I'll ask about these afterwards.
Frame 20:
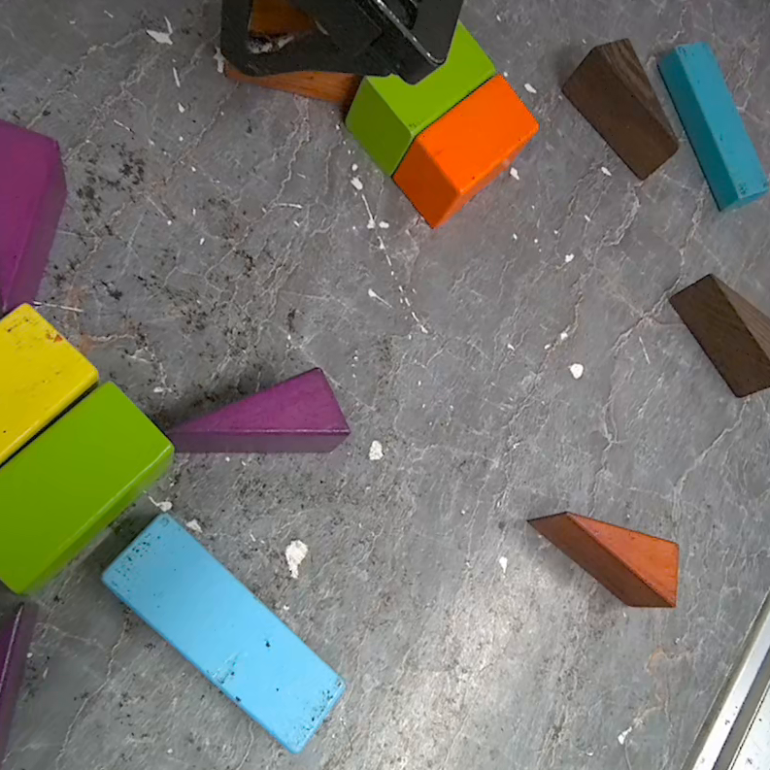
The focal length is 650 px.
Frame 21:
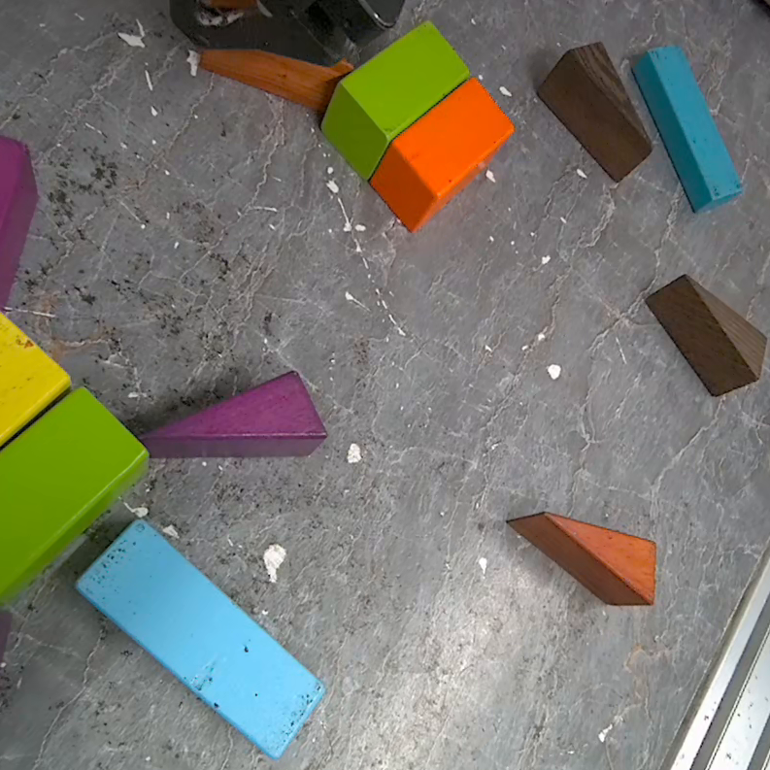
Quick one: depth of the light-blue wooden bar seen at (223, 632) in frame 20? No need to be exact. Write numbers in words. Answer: Twenty-two centimetres.
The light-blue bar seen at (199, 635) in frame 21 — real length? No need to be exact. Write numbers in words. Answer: Nine centimetres.
